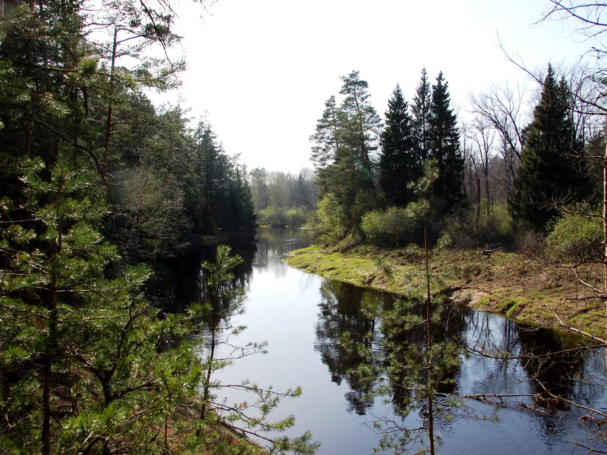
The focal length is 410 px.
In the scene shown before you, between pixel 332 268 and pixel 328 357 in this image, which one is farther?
pixel 332 268

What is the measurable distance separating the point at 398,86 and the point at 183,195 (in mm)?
17661

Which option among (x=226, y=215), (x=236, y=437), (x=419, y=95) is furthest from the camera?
(x=226, y=215)

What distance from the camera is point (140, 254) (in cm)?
1411

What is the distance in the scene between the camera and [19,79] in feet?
9.78

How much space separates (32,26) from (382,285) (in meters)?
17.8

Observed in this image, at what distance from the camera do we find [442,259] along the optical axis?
2129cm

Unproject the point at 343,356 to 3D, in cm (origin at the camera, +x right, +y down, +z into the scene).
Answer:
(115, 371, 1166)

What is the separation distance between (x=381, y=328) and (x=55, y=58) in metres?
6.27

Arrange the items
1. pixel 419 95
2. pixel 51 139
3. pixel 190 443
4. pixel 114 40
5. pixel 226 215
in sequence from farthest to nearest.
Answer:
1. pixel 226 215
2. pixel 419 95
3. pixel 114 40
4. pixel 51 139
5. pixel 190 443

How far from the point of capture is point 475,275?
18.1 metres

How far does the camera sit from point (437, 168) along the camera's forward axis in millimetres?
5225

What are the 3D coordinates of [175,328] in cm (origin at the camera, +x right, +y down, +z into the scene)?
(-91, 72, 294)

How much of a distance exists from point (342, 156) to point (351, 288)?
1372 cm

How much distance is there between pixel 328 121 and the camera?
36.0 m

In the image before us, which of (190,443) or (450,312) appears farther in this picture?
(450,312)

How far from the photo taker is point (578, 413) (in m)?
7.94

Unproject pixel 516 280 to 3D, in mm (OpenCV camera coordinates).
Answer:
(8603, 2154, 16162)

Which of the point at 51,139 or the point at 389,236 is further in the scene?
the point at 389,236

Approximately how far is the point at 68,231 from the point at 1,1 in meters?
2.63

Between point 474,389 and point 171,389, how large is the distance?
8.54 metres

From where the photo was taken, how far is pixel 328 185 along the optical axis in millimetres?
32860

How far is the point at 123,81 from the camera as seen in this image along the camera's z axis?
351 centimetres
